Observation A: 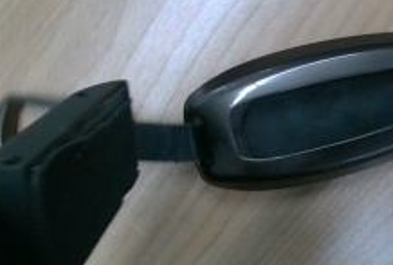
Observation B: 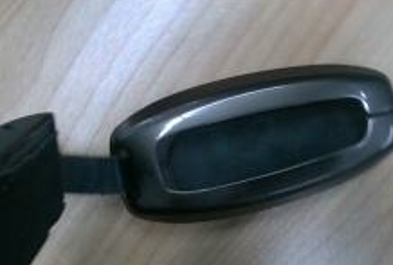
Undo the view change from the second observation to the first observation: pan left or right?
right

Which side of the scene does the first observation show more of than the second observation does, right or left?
left

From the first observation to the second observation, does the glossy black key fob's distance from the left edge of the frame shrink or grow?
shrink

